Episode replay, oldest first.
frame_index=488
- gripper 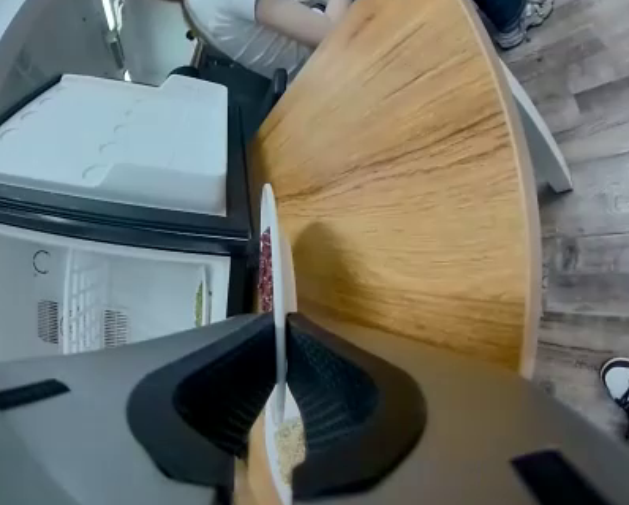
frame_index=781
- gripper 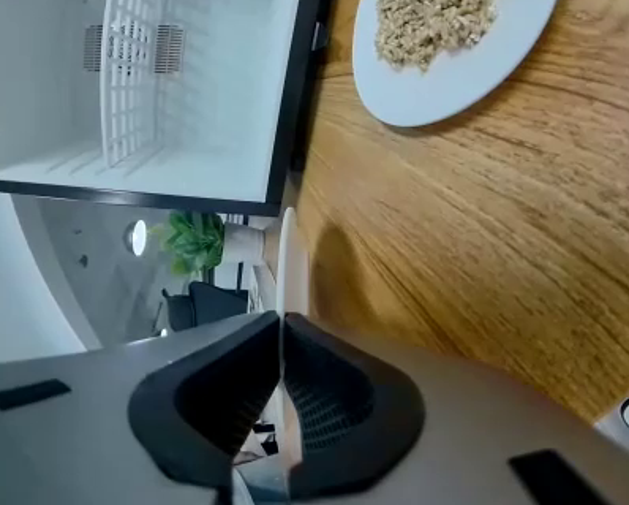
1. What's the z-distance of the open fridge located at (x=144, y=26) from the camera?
20.9 centimetres.
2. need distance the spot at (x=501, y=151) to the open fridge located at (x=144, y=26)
47.3 centimetres.
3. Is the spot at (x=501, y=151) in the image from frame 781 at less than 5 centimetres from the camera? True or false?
False.
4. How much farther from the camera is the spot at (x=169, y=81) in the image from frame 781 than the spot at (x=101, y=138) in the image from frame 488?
6.4 centimetres.
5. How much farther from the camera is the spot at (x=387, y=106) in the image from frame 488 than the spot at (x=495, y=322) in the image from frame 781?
5.3 centimetres.
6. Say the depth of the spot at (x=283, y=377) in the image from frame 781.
11.5 centimetres.
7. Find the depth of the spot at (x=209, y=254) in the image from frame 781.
52.3 centimetres.
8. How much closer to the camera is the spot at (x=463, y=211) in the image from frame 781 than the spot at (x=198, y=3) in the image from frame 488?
22.0 centimetres.
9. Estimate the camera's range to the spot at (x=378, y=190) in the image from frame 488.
14.7 centimetres.
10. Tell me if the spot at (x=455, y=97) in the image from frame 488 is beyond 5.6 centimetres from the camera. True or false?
True.
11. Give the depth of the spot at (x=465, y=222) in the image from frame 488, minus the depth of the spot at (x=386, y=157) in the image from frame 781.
-4.2 centimetres.
